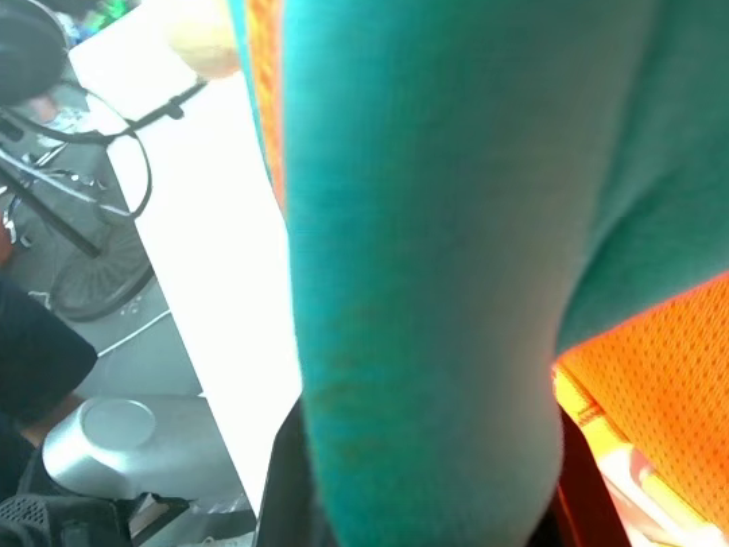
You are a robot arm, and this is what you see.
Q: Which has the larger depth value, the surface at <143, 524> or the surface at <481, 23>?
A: surface at <143, 524>
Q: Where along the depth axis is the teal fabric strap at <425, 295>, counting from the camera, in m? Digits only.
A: 0.054
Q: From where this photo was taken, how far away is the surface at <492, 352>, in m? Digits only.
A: 0.058
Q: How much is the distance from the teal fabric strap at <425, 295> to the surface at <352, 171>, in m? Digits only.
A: 0.014
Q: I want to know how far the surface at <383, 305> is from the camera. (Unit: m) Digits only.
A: 0.053
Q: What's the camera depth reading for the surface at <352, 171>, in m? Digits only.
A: 0.051
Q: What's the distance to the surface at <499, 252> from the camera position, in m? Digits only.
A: 0.055
